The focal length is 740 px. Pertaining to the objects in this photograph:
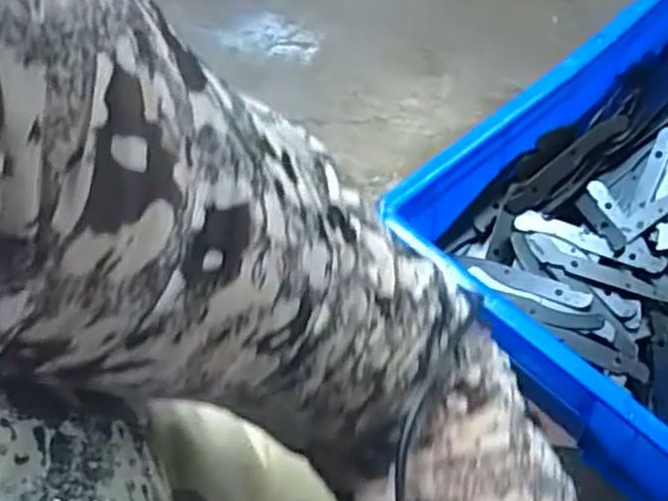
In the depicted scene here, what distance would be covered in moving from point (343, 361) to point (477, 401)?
0.056 meters

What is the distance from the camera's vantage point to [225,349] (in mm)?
199

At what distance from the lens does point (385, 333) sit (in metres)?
0.234

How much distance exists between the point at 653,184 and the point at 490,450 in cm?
42.3

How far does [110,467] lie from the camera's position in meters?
0.214

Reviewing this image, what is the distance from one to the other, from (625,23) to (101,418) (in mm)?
540

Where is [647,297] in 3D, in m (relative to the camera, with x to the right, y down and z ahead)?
(0.246, 0.037, 0.545)

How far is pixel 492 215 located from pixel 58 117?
0.483 m

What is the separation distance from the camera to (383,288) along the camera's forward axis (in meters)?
0.235

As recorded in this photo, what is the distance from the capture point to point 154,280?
179 millimetres

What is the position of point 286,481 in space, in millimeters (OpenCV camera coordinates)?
(-21, 115, 373)

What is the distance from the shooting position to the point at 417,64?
165.2cm

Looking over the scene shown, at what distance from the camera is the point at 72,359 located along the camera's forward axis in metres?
0.185

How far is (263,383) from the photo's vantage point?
8.52 inches

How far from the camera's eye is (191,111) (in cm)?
18.8

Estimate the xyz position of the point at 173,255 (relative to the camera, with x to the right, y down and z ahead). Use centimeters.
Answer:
(-3.4, 0.2, 18.0)
